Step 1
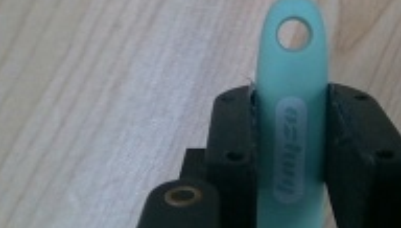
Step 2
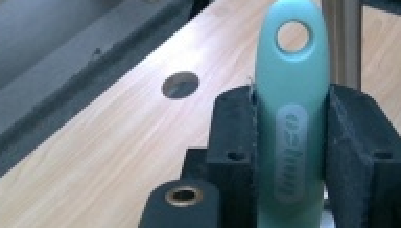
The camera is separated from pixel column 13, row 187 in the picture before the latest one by 14.6cm.
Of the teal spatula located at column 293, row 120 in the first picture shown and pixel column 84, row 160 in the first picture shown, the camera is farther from pixel column 84, row 160 in the first picture shown.
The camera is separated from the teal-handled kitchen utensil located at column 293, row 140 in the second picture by 10.6cm.
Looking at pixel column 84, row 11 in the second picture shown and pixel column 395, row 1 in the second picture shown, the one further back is pixel column 84, row 11 in the second picture shown.
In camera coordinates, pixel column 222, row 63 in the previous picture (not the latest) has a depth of 13.8cm.
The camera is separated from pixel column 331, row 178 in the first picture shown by 9.9cm.
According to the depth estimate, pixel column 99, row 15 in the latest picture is 190.9cm from the camera.
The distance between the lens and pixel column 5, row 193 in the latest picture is 53.4cm.
